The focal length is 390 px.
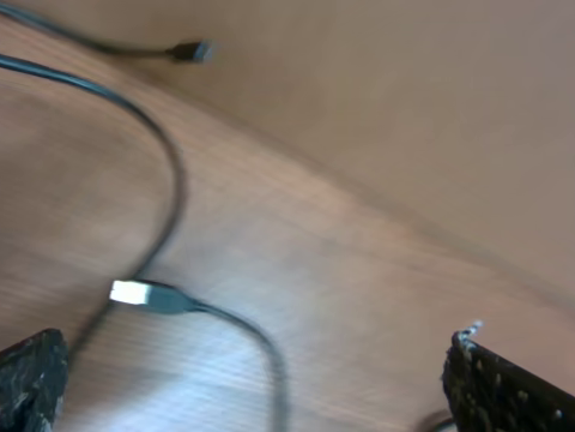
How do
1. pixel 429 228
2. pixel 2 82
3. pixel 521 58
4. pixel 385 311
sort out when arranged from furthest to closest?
pixel 429 228 > pixel 385 311 > pixel 2 82 > pixel 521 58

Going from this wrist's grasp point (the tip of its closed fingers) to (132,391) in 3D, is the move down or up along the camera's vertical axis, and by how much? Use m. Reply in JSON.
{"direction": "down", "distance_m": 0.065}

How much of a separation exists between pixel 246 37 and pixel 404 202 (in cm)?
18.4

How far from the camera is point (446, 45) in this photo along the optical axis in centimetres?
18.5

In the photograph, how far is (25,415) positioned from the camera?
7.8cm

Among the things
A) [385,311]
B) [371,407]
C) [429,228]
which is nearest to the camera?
[371,407]

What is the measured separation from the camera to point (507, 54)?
181 mm

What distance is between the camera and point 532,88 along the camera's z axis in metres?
0.194

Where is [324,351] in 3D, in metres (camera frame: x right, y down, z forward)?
(0.025, 0.095, 0.274)

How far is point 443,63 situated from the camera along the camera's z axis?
0.637 feet

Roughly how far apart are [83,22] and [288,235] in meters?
0.192

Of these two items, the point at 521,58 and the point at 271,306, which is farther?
the point at 271,306

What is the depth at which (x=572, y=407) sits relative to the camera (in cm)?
6.5

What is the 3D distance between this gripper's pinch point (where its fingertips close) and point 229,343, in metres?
0.160

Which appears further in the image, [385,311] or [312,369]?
[385,311]

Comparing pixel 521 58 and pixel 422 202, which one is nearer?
pixel 521 58

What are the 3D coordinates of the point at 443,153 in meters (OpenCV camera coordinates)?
(0.099, -0.040, 0.255)

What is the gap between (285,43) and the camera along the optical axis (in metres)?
0.209

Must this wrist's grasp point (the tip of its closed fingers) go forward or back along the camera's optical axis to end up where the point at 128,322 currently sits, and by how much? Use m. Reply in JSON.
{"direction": "forward", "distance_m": 0.126}

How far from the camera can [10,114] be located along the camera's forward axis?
21.7 centimetres

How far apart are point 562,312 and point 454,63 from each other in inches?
13.14

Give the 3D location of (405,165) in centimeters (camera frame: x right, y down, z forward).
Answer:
(8.2, -3.6, 27.8)

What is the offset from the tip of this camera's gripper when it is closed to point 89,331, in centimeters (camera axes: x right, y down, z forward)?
(-10.4, 3.1, 11.6)

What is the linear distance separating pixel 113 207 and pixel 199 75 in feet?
0.331

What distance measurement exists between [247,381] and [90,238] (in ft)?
0.429

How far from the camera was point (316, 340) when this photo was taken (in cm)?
27.4

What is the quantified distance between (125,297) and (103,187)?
6.8cm
